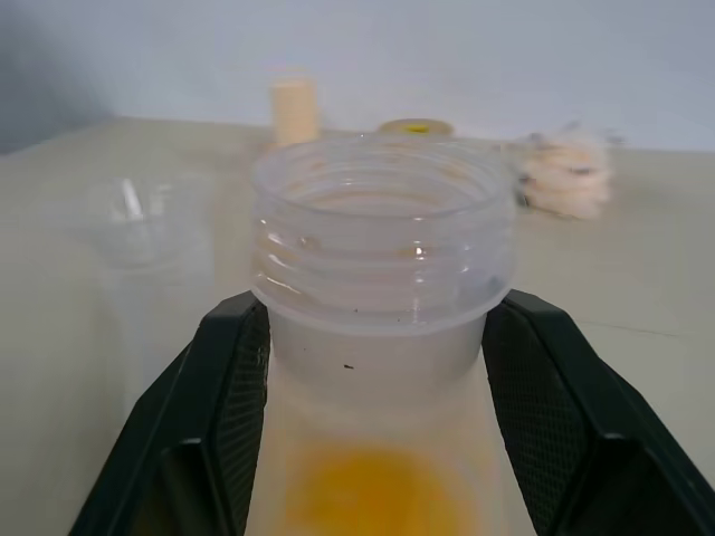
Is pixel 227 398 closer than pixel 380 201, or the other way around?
pixel 227 398

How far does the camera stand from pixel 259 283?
0.272 ft

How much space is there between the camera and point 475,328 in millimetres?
83

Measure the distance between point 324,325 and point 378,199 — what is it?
0.036 meters

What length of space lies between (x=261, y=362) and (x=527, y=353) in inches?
1.78

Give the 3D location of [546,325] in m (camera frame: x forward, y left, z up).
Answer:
(0.073, -0.033, -0.009)

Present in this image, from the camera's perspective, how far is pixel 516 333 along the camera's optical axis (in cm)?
7.6

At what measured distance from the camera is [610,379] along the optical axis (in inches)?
2.48

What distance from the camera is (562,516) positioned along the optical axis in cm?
6.3

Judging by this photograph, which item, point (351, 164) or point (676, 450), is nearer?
point (676, 450)

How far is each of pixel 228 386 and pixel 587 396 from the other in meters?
0.050

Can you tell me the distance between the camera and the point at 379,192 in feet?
0.326

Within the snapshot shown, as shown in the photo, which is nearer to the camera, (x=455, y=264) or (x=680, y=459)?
(x=680, y=459)

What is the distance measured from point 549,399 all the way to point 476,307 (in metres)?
0.020

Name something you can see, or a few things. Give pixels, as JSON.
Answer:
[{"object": "clear flask", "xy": [385, 247]}]

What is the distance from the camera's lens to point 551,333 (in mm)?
71

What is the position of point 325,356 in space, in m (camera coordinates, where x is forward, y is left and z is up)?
(0.078, 0.004, -0.016)

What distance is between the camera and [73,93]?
89.5 cm
